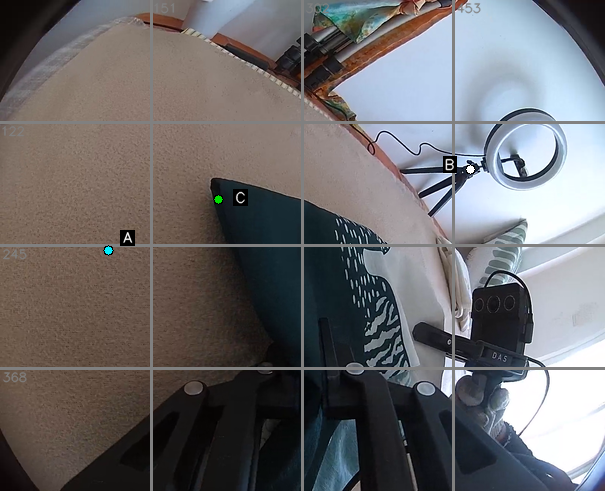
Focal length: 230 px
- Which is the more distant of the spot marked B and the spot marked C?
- The spot marked B.
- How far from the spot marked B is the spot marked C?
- 0.574 metres.
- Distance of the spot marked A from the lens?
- 0.073 metres.
